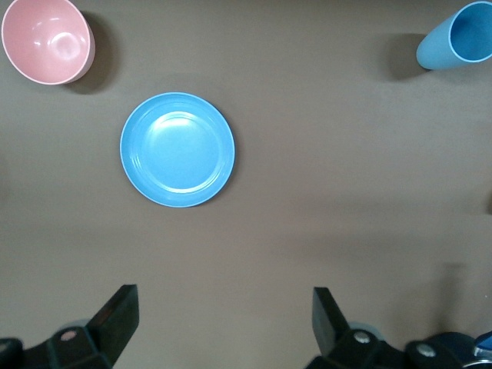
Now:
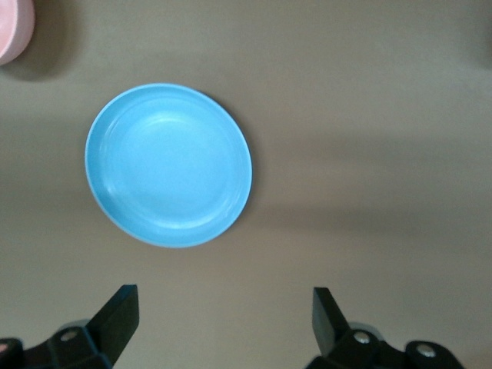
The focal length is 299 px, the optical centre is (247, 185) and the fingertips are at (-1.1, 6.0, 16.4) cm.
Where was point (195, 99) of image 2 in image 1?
[197, 103]
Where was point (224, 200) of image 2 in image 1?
[215, 171]
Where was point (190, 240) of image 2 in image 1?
[188, 201]
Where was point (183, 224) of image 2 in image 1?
[184, 189]
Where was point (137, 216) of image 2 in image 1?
[152, 184]
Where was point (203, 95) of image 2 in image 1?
[203, 100]
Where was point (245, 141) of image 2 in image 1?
[231, 131]
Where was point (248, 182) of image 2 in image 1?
[232, 159]
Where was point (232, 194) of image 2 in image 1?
[220, 166]
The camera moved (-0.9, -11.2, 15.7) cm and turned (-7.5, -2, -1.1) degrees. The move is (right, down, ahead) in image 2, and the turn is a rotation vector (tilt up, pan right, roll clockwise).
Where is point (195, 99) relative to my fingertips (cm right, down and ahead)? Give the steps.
Match in image 1: (197, 103)
Lens distortion: small
With the camera's turn undone = (197, 103) rotated by (7.5, 2, 1.1) degrees = (208, 59)
Shift in y = 59 - 99 = -40 px
Pixels from centre = 59 - 185 = -126 px
Depth = (focal length · move down - pixels from centre · move ahead) / shift = (299 · (-11.2) - (-126) · 15.7) / (-40) = (-3348.8 - (-1978.2)) / (-40) = -1370.6 / (-40) = 34.3 cm
Right of the camera = (x - centre x) · depth / focal length = (195 - 247) · 34.3 / 299 = -6.0 cm
Down from the camera = (y - centre y) · depth / focal length = (99 - 185) · 34.3 / 299 = -9.9 cm
From the fingertips = (right, down, depth) - fingertips = (-6.0, -9.9, 34.3) - (-1.1, 6.0, 16.4) = (-4.9, -15.9, 17.9) cm
Between the fingers? no
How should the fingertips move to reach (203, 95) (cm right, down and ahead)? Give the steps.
Match in image 1: (203, 100)
Lens distortion: small
With the camera's turn undone = (203, 100) rotated by (7.5, 2, 1.1) degrees = (214, 56)
Shift in y = 56 - 95 = -39 px
Pixels from centre = 56 - 185 = -129 px
Depth = (focal length · move down - pixels from centre · move ahead) / shift = (299 · (-11.2) - (-129) · 15.7) / (-39) = (-3348.8 - (-2025.3)) / (-39) = -1323.5 / (-39) = 33.9 cm
Right of the camera = (x - centre x) · depth / focal length = (203 - 247) · 33.9 / 299 = -5.0 cm
Down from the camera = (y - centre y) · depth / focal length = (95 - 185) · 33.9 / 299 = -10.2 cm
From the fingertips = (right, down, depth) - fingertips = (-5.0, -10.2, 33.9) - (-1.1, 6.0, 16.4) = (-3.9, -16.2, 17.5) cm
Between the fingers? no
